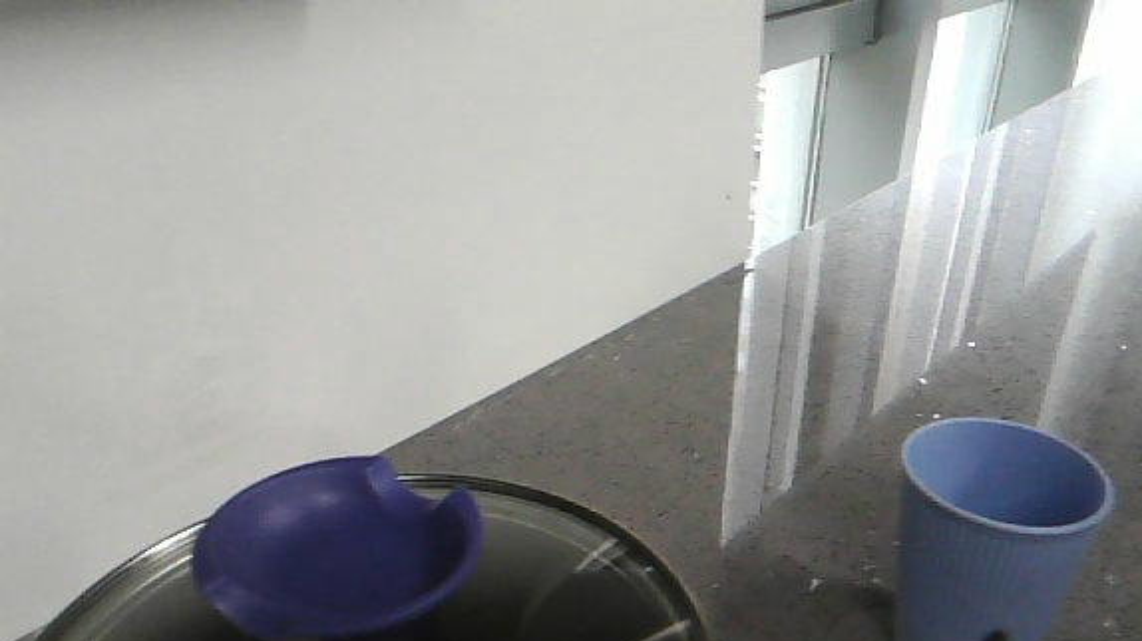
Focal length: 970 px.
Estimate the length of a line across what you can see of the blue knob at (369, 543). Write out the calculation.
Physical span ≈ 6.3 cm
Edges: (191, 569), (483, 527)
Span in the image = √((483 − 191)² + (569 − 527)²) = 295 px
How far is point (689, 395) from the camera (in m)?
0.647
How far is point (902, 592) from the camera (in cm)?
43.9
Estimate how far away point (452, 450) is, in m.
0.578
